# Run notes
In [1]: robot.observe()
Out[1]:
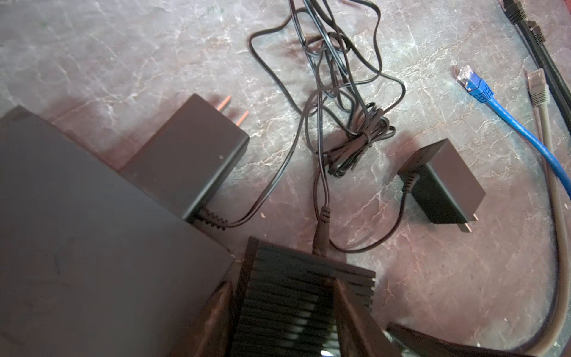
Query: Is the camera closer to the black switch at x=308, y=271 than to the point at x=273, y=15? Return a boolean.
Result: true
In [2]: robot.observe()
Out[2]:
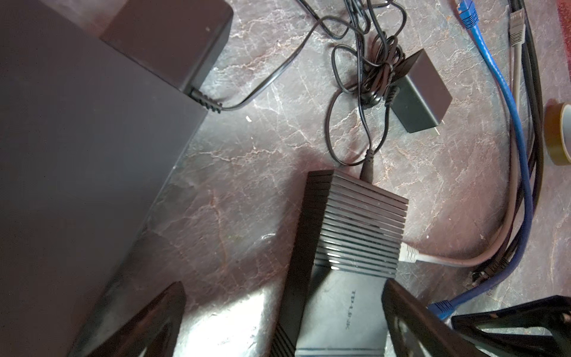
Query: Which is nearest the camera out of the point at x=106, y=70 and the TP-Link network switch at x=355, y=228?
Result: point at x=106, y=70
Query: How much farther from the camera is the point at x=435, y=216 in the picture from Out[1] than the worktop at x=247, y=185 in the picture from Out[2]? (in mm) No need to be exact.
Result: 33
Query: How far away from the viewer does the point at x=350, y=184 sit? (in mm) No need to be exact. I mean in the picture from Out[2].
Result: 120
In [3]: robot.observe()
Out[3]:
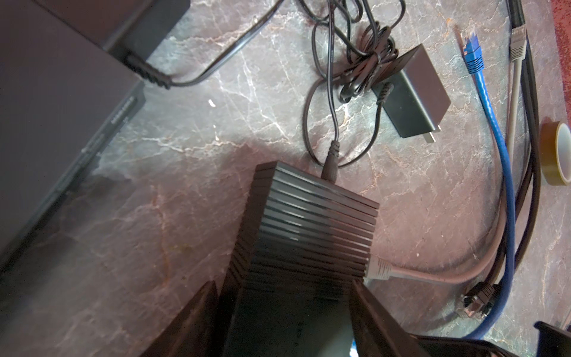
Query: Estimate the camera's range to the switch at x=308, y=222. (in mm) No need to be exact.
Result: 92
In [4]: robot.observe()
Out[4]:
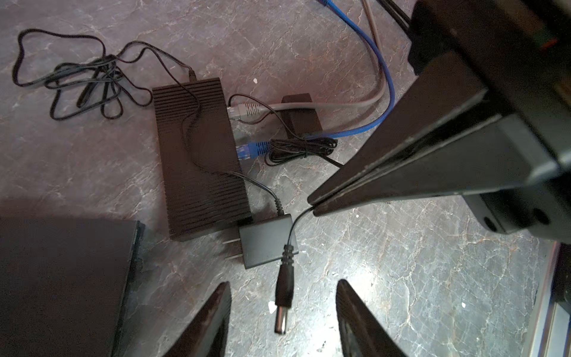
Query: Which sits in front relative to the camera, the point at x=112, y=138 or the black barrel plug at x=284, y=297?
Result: black barrel plug at x=284, y=297
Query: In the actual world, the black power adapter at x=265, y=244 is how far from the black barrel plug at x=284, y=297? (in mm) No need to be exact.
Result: 85
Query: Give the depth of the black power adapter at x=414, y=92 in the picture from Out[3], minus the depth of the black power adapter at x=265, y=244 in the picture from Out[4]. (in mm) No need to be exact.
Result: -39
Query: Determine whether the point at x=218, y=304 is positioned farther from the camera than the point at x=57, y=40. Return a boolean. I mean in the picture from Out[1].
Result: false
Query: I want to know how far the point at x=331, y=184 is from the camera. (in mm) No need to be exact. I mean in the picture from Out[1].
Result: 142
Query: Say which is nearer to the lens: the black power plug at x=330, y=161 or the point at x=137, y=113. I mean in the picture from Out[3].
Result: point at x=137, y=113
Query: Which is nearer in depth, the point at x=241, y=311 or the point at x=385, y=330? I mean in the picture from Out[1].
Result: point at x=241, y=311
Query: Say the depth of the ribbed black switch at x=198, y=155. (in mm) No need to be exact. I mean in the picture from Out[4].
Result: 185
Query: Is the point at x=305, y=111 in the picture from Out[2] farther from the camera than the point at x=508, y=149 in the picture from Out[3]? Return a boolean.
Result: false
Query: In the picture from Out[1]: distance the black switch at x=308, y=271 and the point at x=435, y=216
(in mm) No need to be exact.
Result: 123
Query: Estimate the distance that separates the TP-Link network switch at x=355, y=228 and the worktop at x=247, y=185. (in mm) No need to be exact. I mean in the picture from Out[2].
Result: 70
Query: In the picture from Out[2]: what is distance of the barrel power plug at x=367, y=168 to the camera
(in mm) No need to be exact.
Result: 141
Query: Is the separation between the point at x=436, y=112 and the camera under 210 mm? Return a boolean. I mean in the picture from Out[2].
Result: true
